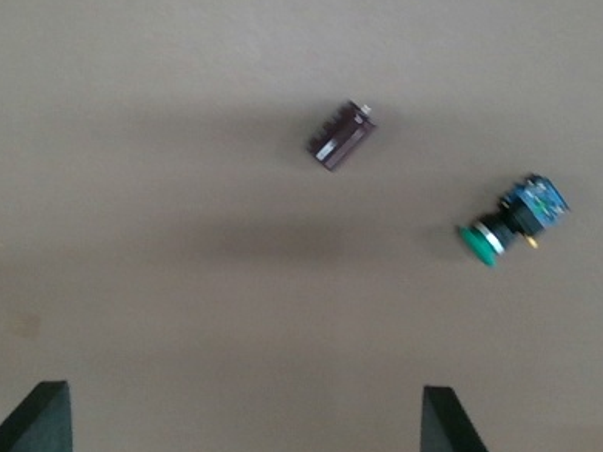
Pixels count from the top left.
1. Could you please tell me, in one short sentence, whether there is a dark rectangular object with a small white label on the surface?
Yes, there is a dark rectangular object with a small white label.
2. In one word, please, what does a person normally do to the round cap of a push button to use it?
Press
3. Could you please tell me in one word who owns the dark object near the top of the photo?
Unknown
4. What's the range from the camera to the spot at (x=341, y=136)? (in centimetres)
45.2
